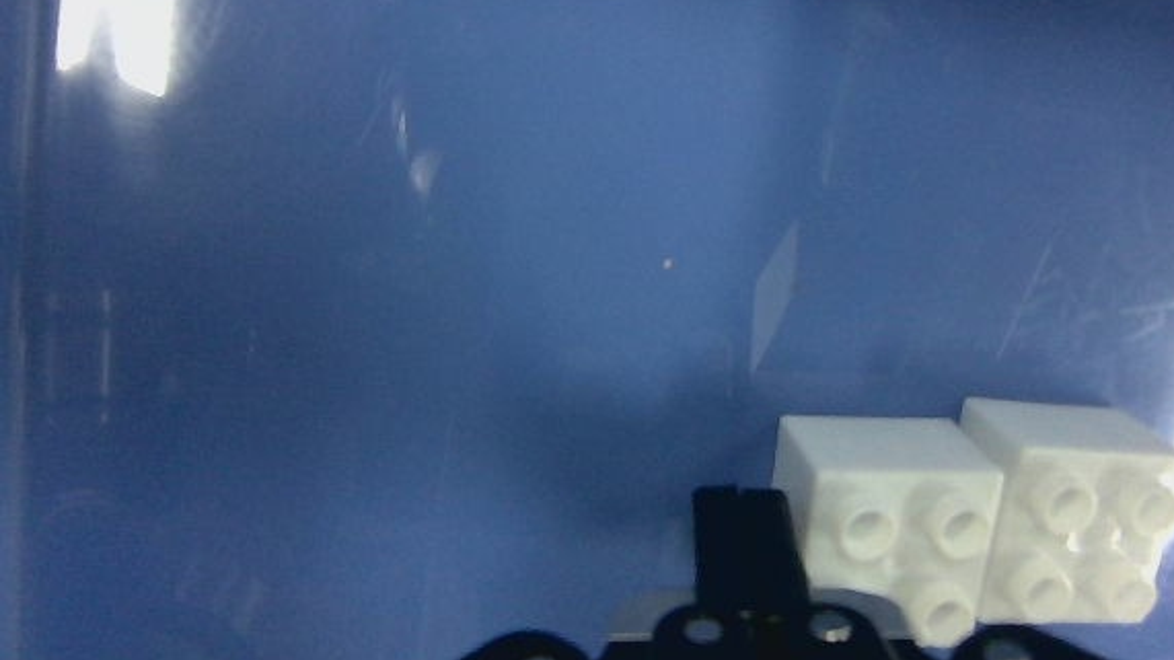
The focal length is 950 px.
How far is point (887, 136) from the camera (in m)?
0.154
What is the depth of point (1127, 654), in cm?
19.0
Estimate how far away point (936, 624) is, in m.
0.154
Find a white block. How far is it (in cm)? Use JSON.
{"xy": [1090, 517], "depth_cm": 15.1}
